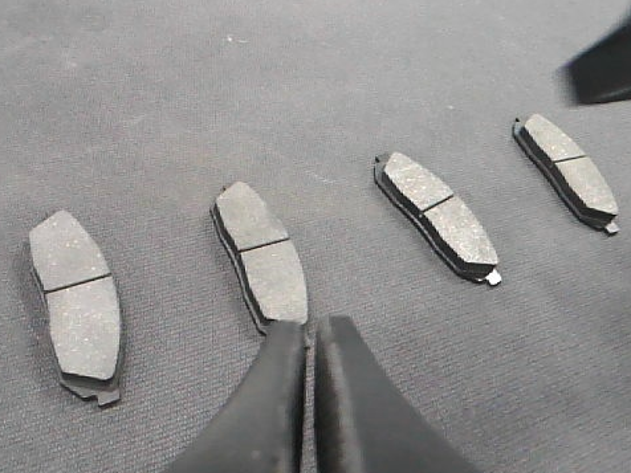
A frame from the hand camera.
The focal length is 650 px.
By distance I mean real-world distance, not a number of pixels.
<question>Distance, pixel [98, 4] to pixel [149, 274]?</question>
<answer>Estimated: 9.8 in.</answer>
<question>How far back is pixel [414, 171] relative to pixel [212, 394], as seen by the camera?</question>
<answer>Pixel [414, 171] is 4.4 in farther back.</answer>
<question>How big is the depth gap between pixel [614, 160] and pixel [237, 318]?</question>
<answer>Pixel [614, 160] is 6.1 in farther back.</answer>
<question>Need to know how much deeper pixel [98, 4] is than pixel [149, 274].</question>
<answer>Roughly 5.2 in farther from the camera.</answer>
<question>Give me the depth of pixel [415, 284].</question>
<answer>Looks like 15.4 in.</answer>
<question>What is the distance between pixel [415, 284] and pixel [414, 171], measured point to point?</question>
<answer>Best guess: 3.3 in.</answer>
